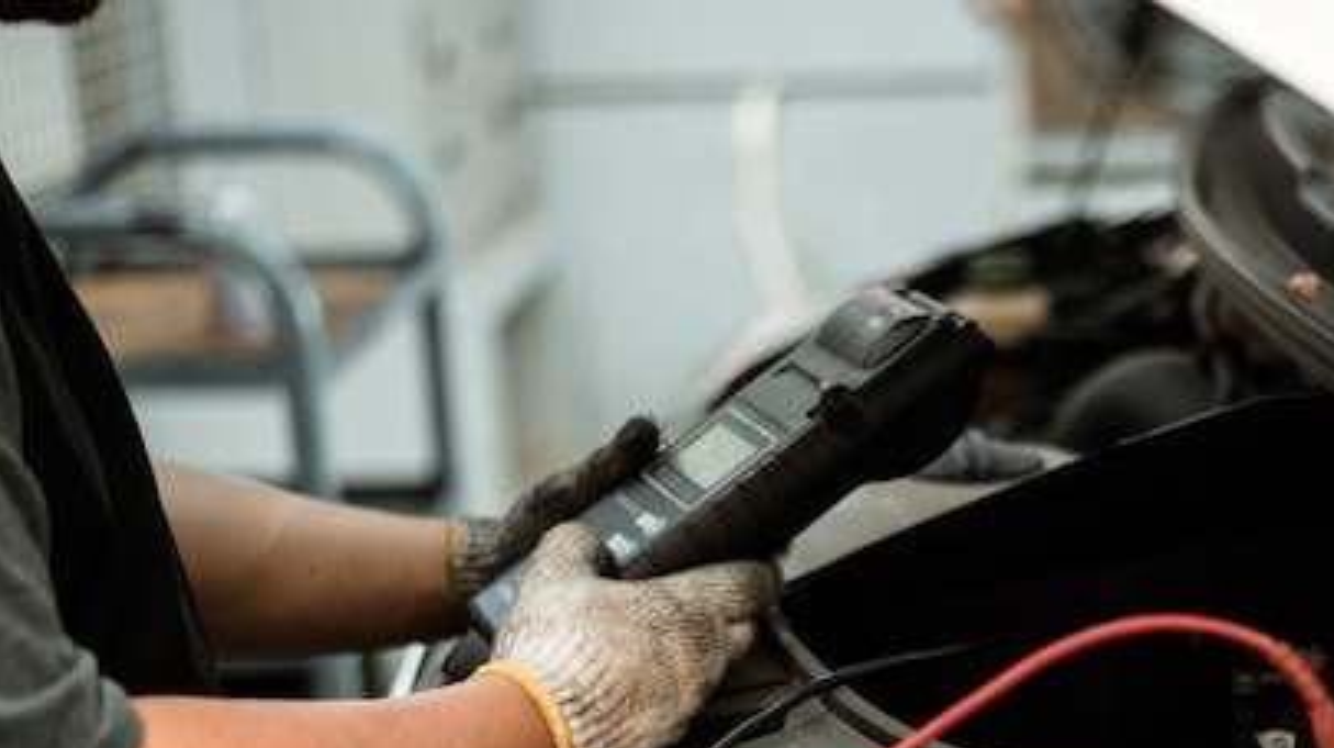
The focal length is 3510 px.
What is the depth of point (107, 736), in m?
1.360
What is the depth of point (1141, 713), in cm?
167.9
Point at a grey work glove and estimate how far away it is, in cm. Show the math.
Pixel: (620, 654)
Opposite edges: (545, 713), (772, 565)
Apparent span = √((772 - 545)² + (713 - 565)²) = 271 px
Actual span ≈ 12.2 cm
Distance = focal length · actual span / apparent span = 3510 · 12.2 / 271 = 158.0 cm
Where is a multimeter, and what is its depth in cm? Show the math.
Pixel: (792, 439)
Opposite edges: (482, 631), (976, 327)
Apparent span = √((976 - 482)² + (631 - 327)²) = 580 px
Actual span ≈ 28.1 cm
Distance = focal length · actual span / apparent span = 3510 · 28.1 / 580 = 170.1 cm
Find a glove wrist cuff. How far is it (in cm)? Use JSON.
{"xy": [555, 733], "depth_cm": 152.5}
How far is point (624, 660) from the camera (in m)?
1.556
